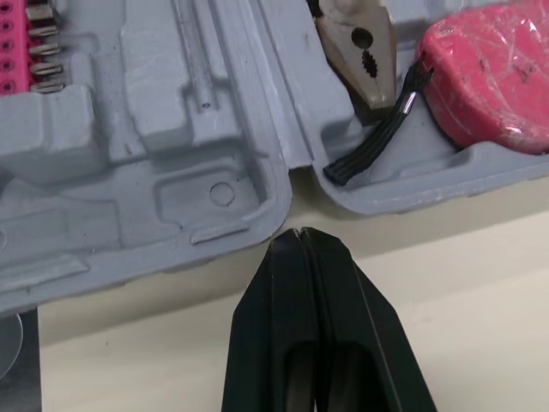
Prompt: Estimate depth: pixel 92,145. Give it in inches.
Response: approximately 4.0 in

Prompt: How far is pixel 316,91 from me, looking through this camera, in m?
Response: approximately 0.108 m

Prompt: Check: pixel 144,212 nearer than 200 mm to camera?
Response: yes

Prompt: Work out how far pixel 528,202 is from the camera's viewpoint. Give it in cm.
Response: approximately 11.8 cm

